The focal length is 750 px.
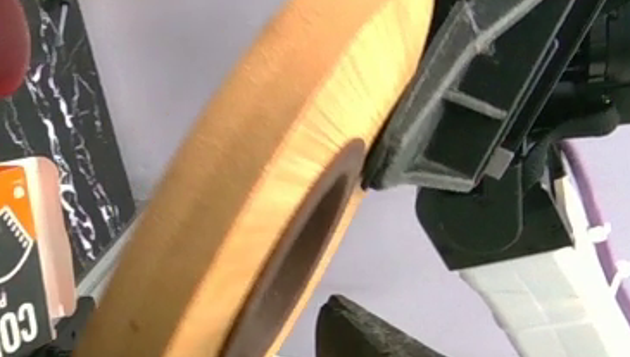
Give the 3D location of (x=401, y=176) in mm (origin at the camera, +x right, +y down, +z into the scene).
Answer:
(20, 0, 195)

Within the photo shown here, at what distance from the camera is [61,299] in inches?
21.78

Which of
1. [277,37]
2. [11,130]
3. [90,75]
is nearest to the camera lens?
[277,37]

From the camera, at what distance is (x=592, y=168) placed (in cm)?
74.6

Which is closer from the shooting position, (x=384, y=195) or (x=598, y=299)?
(x=598, y=299)

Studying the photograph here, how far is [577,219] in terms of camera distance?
39.3 centimetres

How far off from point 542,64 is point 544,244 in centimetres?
15.2

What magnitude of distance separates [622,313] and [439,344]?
0.43 metres

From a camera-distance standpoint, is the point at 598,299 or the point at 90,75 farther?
the point at 90,75

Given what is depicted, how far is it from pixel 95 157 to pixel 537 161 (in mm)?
486

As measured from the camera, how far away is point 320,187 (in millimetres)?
123

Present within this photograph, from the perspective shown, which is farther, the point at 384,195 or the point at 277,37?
the point at 384,195

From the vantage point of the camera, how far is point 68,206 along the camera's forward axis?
665 millimetres

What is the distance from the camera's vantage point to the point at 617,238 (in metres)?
0.77

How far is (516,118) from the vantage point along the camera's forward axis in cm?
24.9

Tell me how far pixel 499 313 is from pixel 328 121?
33.4cm

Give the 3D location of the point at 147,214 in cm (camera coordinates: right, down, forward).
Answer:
(-2.1, 0.4, 9.1)

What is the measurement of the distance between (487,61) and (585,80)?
10.6cm

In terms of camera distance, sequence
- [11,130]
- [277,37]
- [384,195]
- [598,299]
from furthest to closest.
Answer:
[384,195]
[11,130]
[598,299]
[277,37]

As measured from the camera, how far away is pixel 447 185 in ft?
0.74

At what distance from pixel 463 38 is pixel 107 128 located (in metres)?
0.62

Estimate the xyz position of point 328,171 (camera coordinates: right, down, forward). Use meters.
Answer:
(0.002, -0.001, 0.124)

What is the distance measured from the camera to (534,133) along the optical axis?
1.116ft
